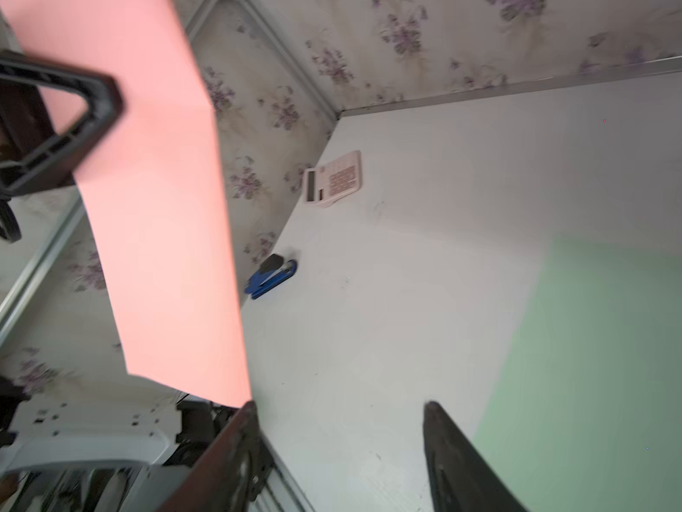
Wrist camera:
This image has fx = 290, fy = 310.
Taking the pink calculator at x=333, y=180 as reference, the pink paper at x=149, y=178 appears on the left side in the photo.
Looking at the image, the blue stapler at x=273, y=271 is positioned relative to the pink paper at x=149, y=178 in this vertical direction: down.
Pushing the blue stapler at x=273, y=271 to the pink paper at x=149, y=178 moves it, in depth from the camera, closer
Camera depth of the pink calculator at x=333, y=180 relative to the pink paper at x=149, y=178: farther.
